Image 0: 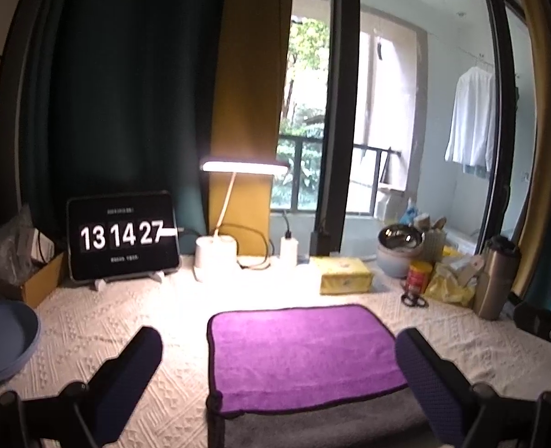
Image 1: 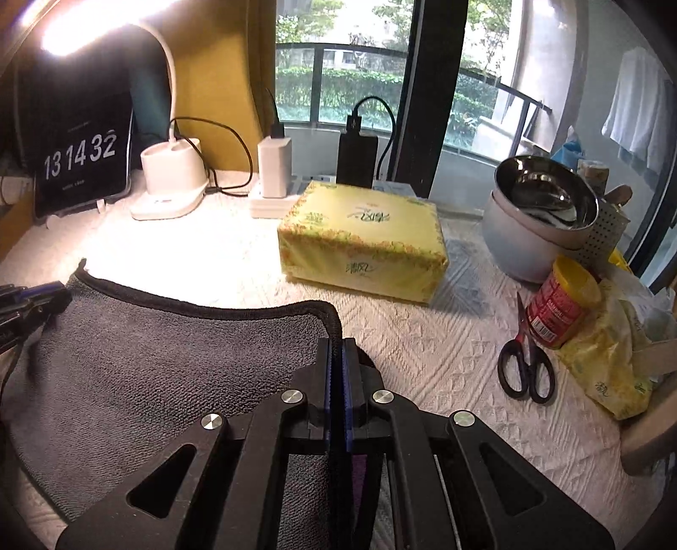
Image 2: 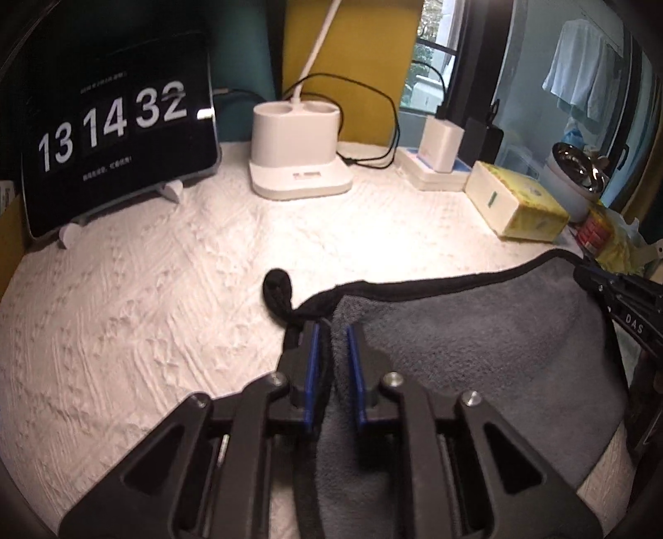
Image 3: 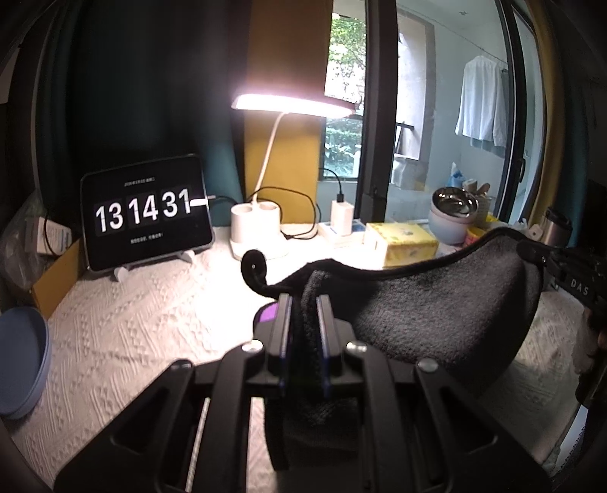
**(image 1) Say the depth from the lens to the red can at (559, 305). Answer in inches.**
5.9 inches

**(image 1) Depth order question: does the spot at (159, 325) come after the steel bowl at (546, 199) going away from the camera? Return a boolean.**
False

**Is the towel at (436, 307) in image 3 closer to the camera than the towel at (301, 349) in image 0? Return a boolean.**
True

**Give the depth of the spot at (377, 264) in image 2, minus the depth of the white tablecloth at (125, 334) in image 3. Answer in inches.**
-1.2 inches

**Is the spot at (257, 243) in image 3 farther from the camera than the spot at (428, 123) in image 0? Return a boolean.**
False

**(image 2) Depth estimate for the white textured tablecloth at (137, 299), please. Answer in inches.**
5.3 inches

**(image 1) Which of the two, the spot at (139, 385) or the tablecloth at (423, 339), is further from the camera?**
The tablecloth at (423, 339)

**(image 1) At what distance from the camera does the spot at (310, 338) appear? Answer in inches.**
5.8 inches

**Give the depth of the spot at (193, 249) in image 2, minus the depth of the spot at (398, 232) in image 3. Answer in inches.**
-9.2 inches

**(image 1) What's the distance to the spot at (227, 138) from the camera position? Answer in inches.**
10.8 inches

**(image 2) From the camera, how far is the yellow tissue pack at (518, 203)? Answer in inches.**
7.6 inches

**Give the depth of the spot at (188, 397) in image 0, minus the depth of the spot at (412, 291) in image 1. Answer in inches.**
3.5 inches

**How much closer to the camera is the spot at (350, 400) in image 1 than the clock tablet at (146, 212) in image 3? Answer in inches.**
10.3 inches

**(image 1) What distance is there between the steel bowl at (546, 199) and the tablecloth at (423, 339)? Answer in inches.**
7.9 inches

